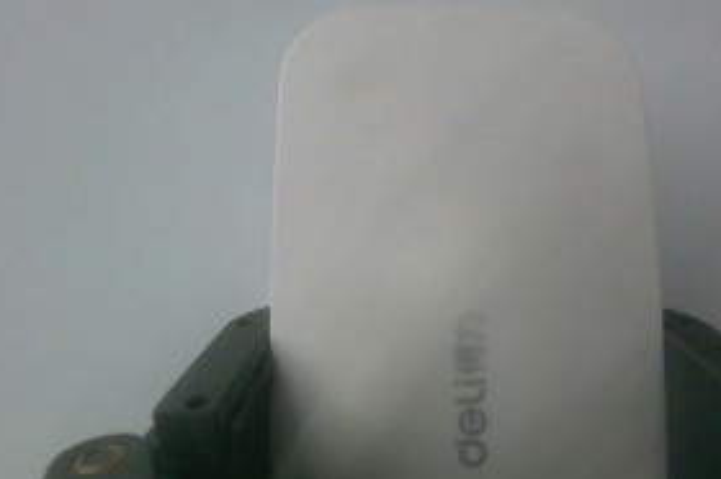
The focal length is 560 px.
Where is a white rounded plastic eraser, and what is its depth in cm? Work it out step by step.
Location: (464, 297)
Edges: (274, 312), (657, 312)
Size in pixels = 657 - 274 = 383 px
Physical size ≈ 6.0 cm
Distance = focal length · physical size / size in pixels = 560 · 6.0 / 383 = 8.8 cm
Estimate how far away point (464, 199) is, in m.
0.089
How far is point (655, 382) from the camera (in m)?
0.087
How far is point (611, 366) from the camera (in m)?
0.086
